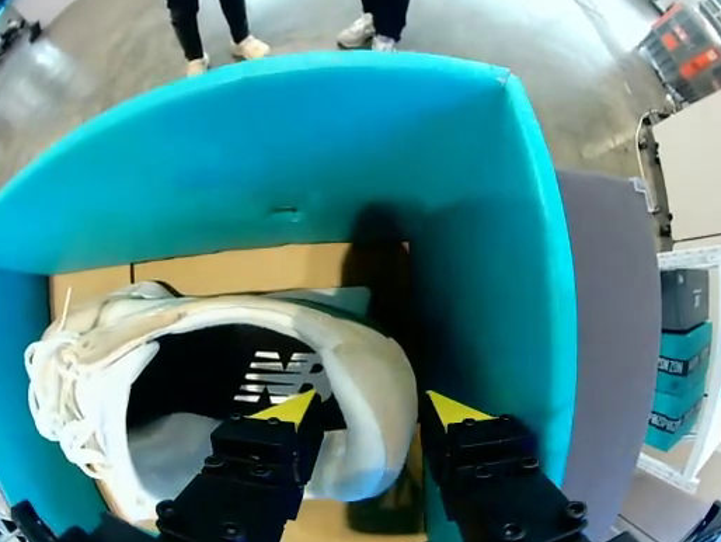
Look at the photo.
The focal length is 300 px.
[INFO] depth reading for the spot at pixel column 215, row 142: 3.0 inches
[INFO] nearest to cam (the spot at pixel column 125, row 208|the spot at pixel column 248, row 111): the spot at pixel column 248, row 111
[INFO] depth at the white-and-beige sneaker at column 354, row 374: 3.2 inches
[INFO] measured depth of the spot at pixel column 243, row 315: 3.9 inches
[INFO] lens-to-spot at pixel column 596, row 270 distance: 8.2 inches
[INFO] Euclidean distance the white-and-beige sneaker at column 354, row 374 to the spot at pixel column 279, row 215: 3.5 inches
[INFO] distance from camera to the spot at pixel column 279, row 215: 5.5 inches
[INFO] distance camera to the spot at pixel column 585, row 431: 7.7 inches
